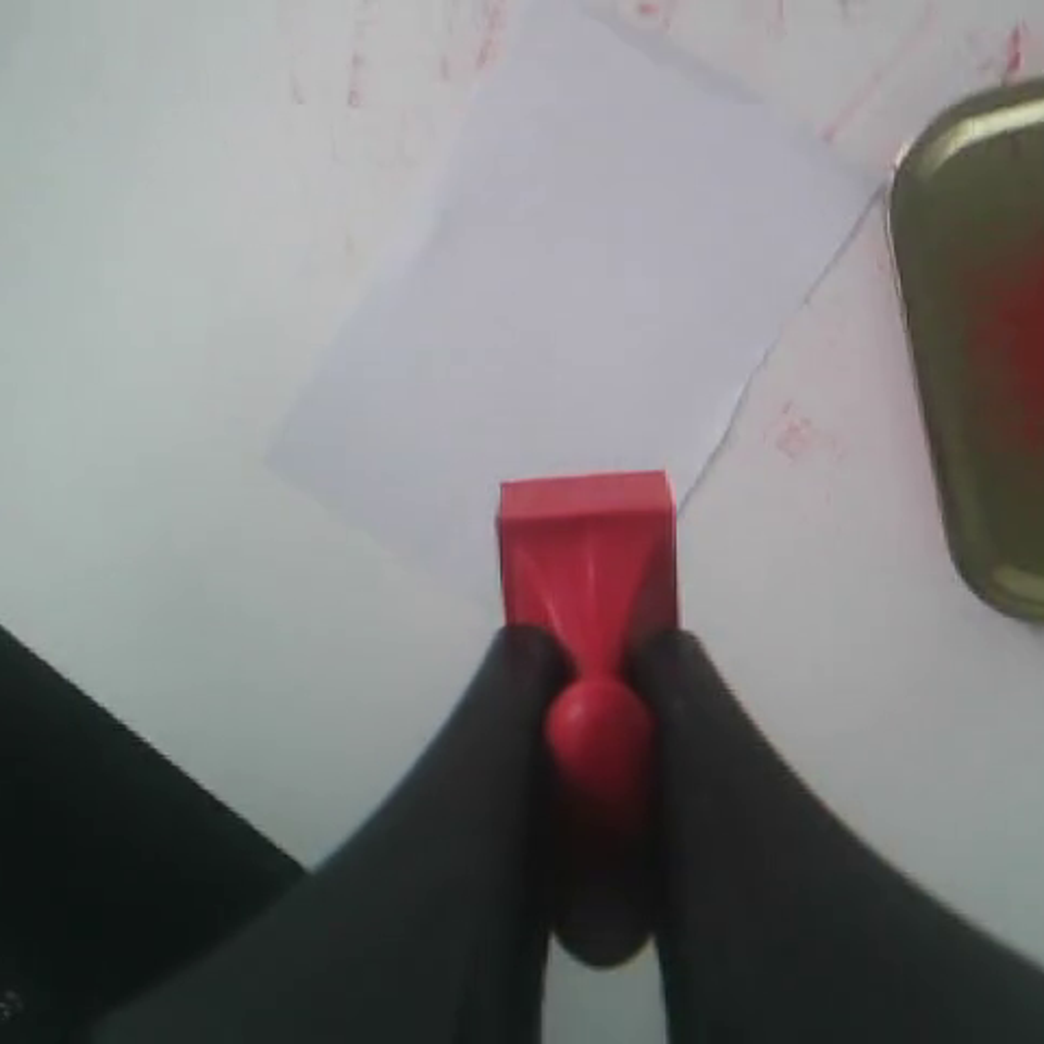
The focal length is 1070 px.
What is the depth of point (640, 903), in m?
0.104
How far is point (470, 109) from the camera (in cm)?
28.6
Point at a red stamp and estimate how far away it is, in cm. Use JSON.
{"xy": [586, 555], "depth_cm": 11.4}
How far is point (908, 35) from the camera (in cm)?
26.6
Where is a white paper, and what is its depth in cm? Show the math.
Position in the image: (570, 305)
Edges: (416, 557), (717, 73)
Span in the image = sqrt((717 - 416)**2 + (557 - 73)**2) = 570 px
Actual span ~ 15.2 cm
Depth = focal length * actual span / span in the image = 1070 * 15.2 / 570 = 28.5 cm
